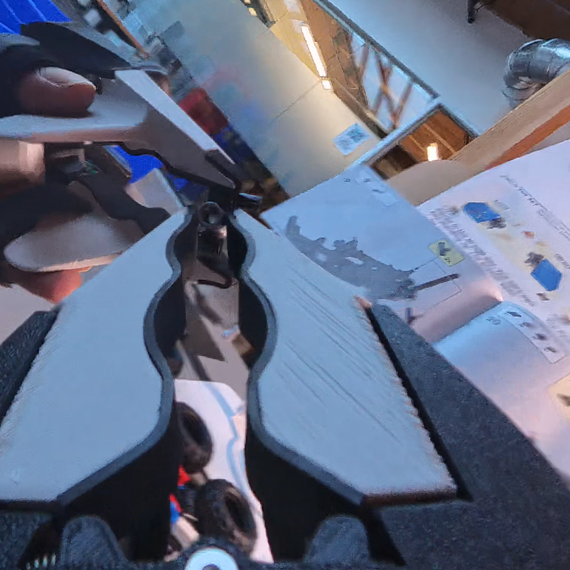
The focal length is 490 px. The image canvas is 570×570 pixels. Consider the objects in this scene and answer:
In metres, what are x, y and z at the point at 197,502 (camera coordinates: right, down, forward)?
(-0.066, 0.153, 0.349)

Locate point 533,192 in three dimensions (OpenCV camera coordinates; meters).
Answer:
(0.236, -0.093, 0.519)

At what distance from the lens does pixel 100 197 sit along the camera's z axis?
0.624ft

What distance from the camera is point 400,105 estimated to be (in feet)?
15.261

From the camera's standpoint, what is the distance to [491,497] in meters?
0.069

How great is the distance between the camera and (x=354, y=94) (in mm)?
4820

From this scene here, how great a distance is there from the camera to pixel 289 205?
49.5cm

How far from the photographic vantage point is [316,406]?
0.257 ft

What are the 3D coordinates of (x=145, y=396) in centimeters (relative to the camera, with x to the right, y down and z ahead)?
(-2.3, 1.7, 7.5)

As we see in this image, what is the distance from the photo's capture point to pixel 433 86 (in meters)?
4.318

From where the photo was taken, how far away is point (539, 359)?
1.351ft

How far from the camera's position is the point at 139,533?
0.269 m
